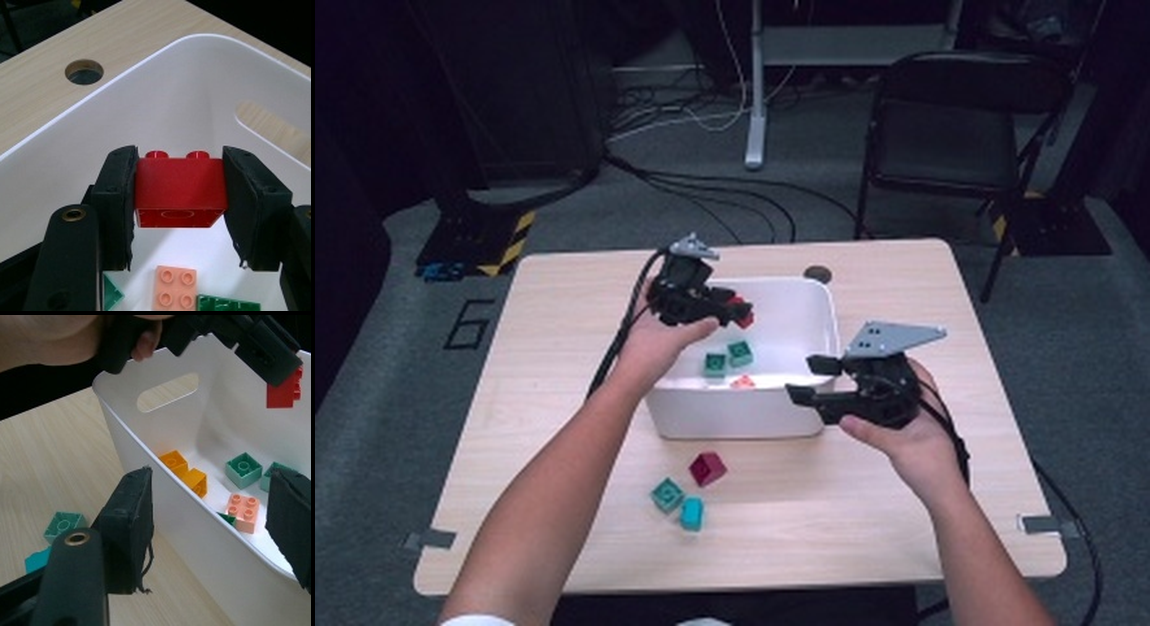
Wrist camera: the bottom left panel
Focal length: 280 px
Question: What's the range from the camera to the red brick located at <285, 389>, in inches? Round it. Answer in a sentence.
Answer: In camera coordinates, the red brick located at <285, 389> has a depth of 7 in.

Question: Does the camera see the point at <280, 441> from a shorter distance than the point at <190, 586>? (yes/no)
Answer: no

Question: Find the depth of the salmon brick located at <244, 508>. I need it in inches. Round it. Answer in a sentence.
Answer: The salmon brick located at <244, 508> appears at a camera distance of 11 in.

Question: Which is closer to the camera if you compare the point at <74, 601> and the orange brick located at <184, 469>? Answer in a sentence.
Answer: Out of the point at <74, 601> and the orange brick located at <184, 469>, closest to the camera is the point at <74, 601>.

